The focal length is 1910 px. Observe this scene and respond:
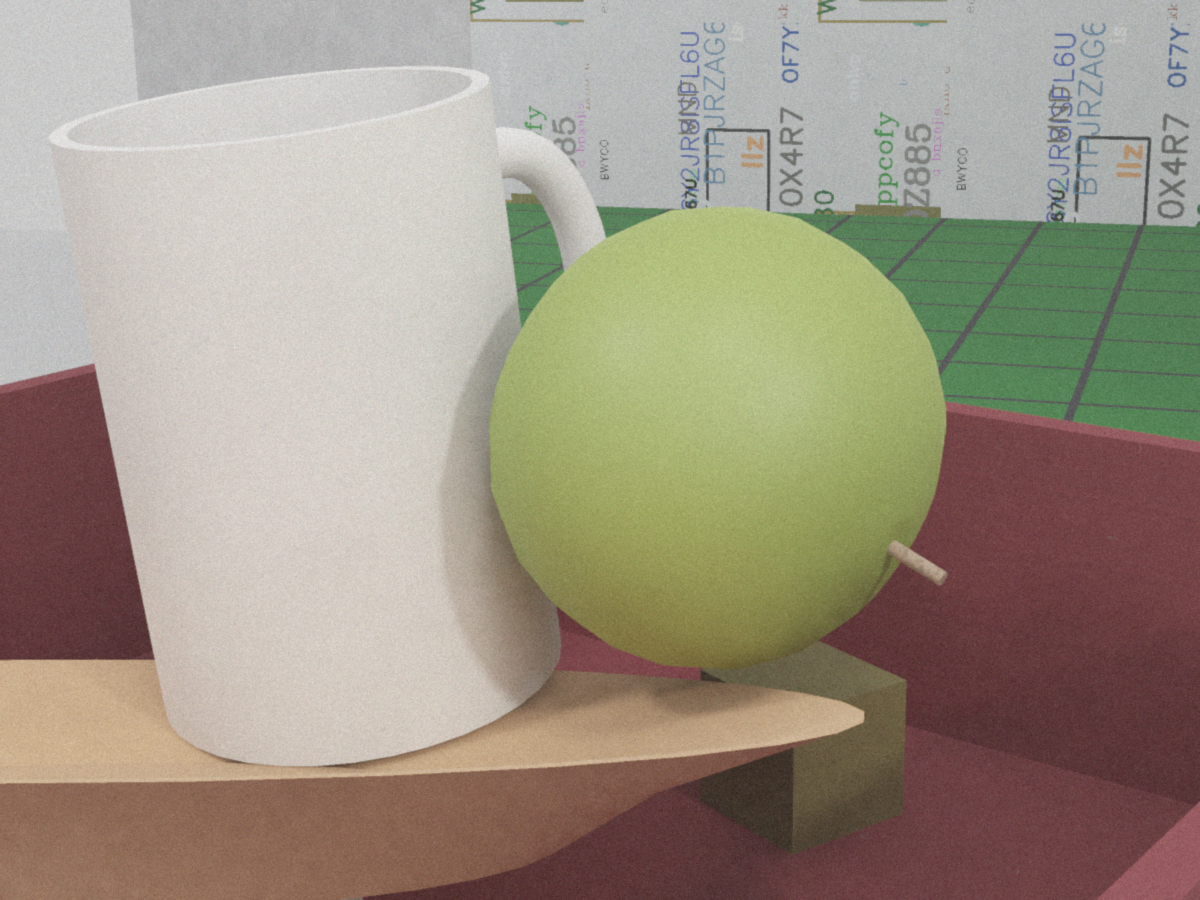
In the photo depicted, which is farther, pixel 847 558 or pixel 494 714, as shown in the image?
pixel 494 714

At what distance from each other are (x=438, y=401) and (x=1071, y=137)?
0.805m

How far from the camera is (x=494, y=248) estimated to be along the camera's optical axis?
0.334 metres

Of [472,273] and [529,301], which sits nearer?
[472,273]

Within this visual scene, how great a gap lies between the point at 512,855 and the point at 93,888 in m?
0.055

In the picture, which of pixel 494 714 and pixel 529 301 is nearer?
pixel 494 714

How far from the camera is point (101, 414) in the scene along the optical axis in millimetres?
444

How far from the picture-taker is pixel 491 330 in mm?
334

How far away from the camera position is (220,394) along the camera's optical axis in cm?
31.6

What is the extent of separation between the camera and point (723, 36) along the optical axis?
1106 mm

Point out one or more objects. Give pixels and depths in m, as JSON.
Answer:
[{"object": "mug", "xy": [316, 399], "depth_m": 0.316}]

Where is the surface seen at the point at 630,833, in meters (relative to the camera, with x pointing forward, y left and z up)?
(0.371, -0.006, -0.074)

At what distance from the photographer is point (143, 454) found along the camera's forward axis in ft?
1.082

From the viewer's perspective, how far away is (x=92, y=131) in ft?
1.139

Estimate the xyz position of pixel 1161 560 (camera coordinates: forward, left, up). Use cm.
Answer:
(37.1, -10.9, -2.1)

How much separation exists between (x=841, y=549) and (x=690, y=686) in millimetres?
53

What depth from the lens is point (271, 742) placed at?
0.338 meters

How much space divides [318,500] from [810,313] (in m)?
0.089
